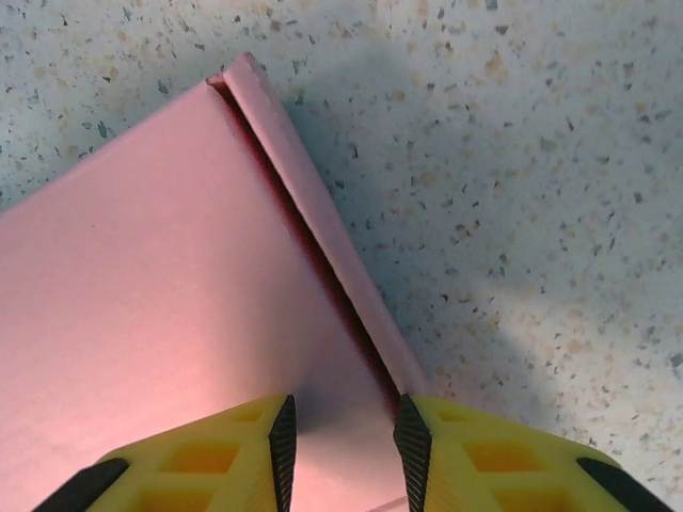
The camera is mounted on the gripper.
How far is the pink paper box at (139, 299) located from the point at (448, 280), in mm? 84 mm.
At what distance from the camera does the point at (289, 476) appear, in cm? 8.6 cm.
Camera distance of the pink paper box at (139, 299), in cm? 9.3 cm.
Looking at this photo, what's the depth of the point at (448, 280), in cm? 12.6 cm.
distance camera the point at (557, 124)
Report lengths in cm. 11.0 cm.
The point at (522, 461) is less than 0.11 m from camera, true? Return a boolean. True
